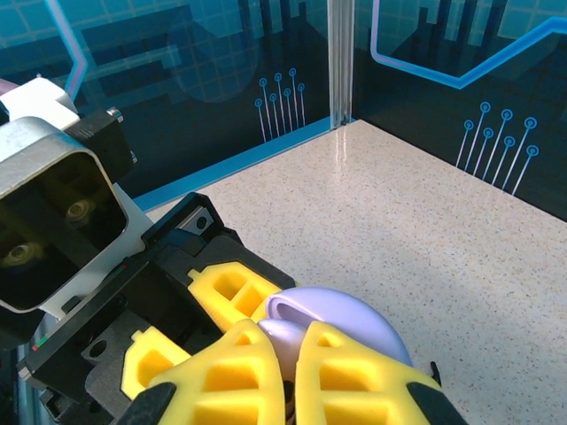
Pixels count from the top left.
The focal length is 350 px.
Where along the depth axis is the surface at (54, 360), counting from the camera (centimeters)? About 11cm.
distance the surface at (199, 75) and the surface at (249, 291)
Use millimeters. About 613mm.
